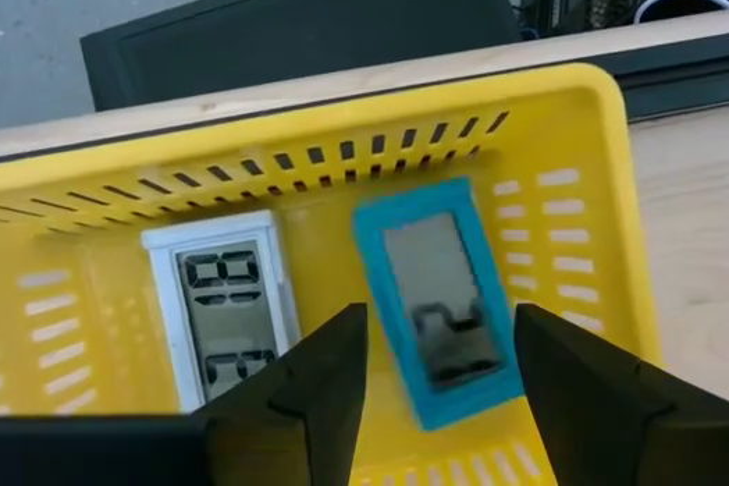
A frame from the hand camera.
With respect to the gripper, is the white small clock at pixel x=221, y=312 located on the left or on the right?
left
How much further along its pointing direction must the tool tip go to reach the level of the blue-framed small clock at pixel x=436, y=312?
roughly 0.4 in
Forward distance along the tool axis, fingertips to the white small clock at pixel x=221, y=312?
roughly 0.6 in
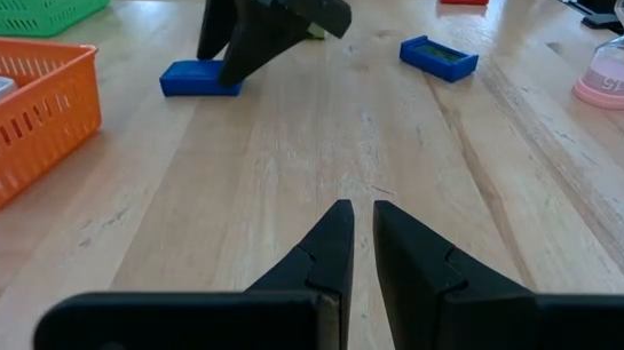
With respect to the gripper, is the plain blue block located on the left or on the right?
left
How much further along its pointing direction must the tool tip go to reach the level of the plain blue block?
roughly 7.7 in
